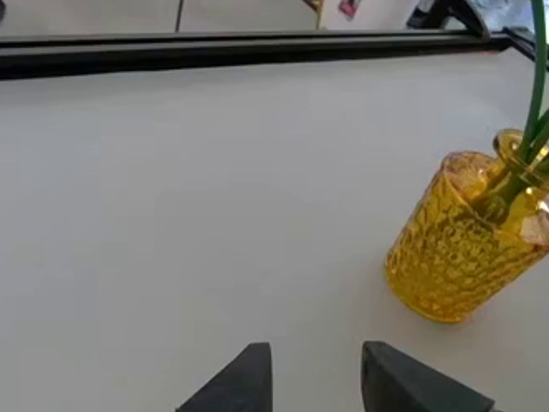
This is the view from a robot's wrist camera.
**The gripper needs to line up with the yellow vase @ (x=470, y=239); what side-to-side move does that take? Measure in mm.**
right 91 millimeters

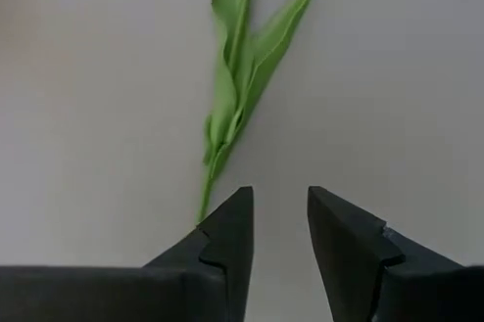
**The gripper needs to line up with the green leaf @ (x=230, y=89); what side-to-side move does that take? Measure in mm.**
left 20 millimeters

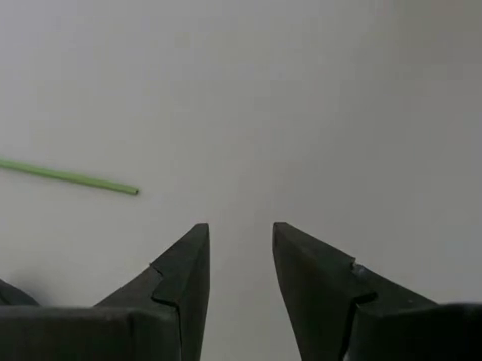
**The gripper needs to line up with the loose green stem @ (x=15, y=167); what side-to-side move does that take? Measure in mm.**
left 150 millimeters

